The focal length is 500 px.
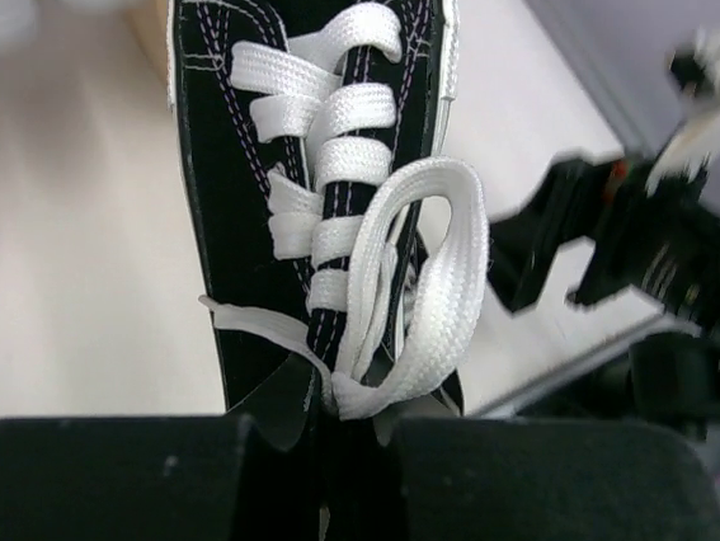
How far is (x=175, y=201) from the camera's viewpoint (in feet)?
1.63

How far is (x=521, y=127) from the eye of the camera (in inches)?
23.47

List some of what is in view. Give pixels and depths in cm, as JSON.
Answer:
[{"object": "held black sneaker", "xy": [324, 158], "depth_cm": 11.8}]

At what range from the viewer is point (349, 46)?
0.394 feet

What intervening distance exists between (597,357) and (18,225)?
22.96 inches

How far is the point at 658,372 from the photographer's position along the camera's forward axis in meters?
0.38

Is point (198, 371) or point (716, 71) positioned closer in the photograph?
point (716, 71)

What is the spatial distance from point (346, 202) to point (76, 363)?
1.370ft

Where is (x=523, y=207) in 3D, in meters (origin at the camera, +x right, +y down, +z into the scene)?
(0.089, -0.034, 0.273)

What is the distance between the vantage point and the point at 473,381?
0.49 metres

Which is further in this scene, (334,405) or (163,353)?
(163,353)

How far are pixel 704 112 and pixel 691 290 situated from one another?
0.08 metres

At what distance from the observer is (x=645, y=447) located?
1.35 inches

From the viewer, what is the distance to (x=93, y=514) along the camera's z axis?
30mm

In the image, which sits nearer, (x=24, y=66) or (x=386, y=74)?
(x=386, y=74)

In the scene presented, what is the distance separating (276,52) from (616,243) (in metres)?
0.21

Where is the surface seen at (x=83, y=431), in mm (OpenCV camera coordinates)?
(-19, 11, 33)

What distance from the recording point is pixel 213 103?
5.19 inches
